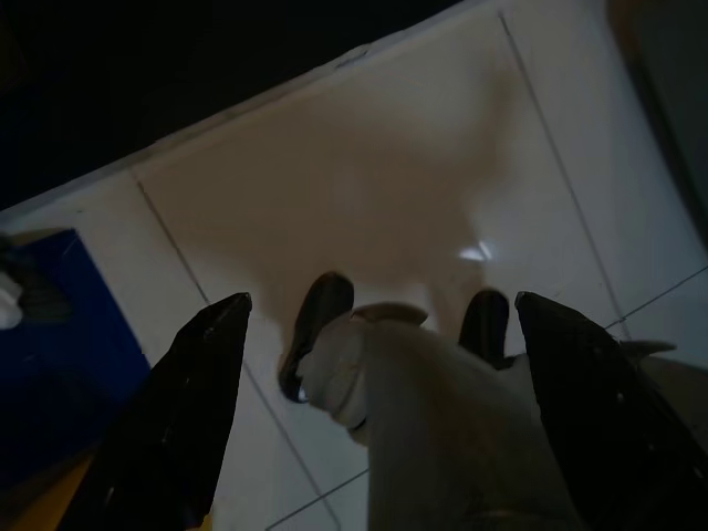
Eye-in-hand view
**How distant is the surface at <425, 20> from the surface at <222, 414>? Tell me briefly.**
The distance of the surface at <222, 414> from the surface at <425, 20> is about 26.2 in.

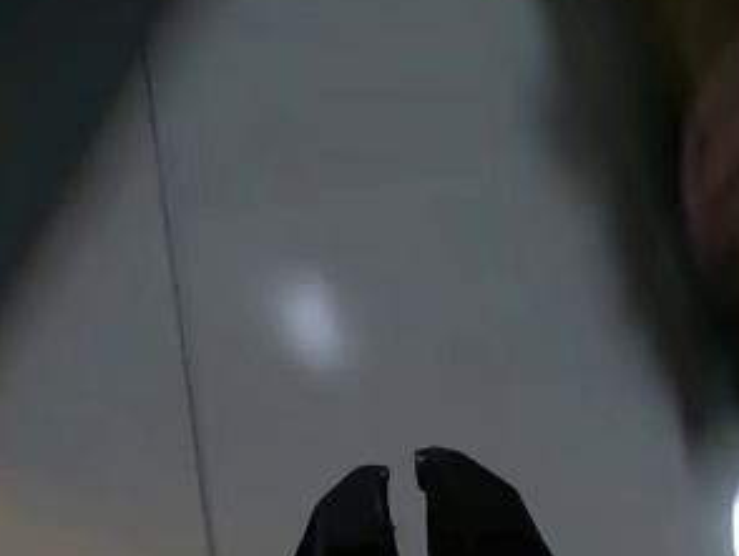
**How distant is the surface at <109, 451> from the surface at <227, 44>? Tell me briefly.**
The distance of the surface at <227, 44> from the surface at <109, 451> is about 13.7 in.

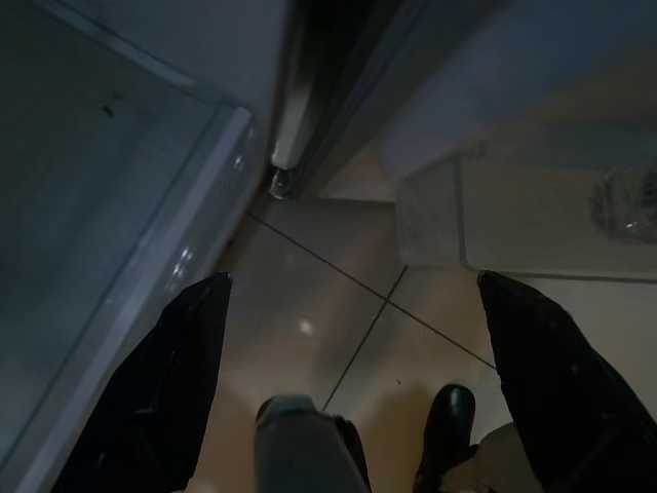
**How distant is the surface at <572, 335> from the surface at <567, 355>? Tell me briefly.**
The distance of the surface at <567, 355> from the surface at <572, 335> is about 0.2 in.

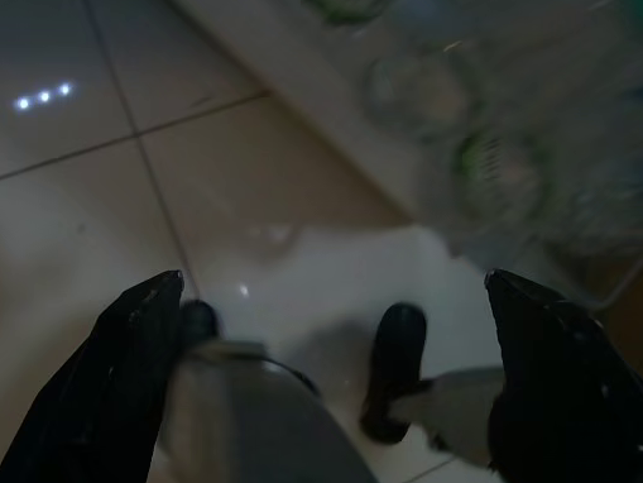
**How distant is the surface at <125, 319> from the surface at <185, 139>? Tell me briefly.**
The distance of the surface at <185, 139> from the surface at <125, 319> is about 22.5 in.

